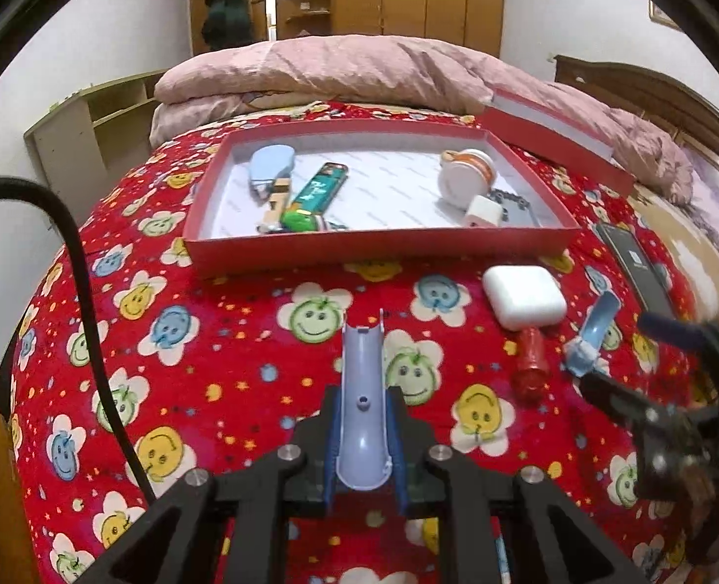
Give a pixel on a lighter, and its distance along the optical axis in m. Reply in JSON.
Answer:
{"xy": [318, 188], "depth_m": 0.216}

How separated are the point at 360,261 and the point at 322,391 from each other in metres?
0.084

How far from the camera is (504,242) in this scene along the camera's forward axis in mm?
186

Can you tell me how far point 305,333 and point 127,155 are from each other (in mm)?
2006

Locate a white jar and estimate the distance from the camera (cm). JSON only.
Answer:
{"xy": [464, 176], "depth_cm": 20.6}

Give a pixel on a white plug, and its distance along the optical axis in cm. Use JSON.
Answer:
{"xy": [484, 211], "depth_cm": 19.2}

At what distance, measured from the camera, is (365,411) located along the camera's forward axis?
0.110 meters

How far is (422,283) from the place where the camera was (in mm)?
178

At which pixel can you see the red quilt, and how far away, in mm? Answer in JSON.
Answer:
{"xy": [224, 355], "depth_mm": 142}

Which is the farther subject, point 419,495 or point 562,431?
point 562,431

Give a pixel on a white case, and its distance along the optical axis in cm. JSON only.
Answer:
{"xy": [524, 296], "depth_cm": 15.4}

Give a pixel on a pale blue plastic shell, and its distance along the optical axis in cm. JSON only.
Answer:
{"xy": [362, 414], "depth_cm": 10.9}

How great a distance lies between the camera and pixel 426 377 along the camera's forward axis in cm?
14.0

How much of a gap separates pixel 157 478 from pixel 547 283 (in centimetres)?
24.3

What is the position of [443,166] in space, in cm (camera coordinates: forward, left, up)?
(21.1, -6.4, 9.7)

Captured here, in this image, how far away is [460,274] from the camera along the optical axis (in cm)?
18.6

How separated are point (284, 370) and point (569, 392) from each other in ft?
0.523

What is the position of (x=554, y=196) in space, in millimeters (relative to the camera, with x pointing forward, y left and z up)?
(214, -169, 87)

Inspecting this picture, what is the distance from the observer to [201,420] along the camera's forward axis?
0.120 meters

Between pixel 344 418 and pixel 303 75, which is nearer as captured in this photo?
pixel 344 418

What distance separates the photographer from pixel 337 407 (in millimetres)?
101

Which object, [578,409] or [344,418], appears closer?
[344,418]

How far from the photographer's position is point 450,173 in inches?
8.24
